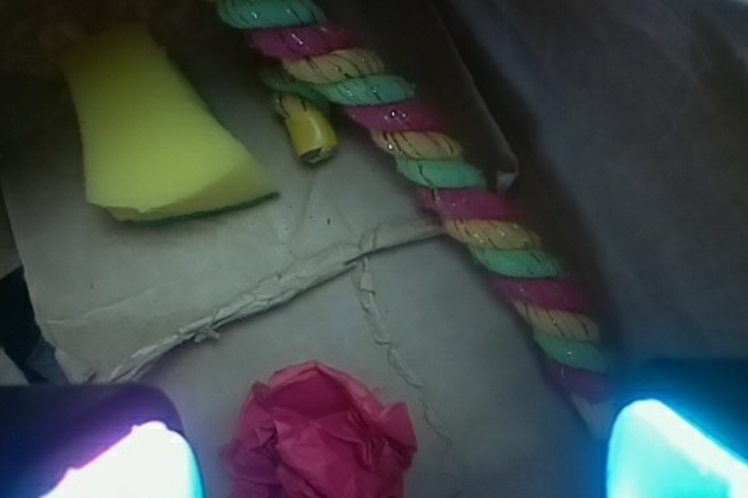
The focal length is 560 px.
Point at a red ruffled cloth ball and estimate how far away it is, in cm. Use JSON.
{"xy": [319, 456], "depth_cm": 13.7}
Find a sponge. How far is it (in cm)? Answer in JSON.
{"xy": [161, 160], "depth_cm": 15.5}
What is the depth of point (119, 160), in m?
0.155
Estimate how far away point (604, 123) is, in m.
0.160
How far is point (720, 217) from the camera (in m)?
0.136
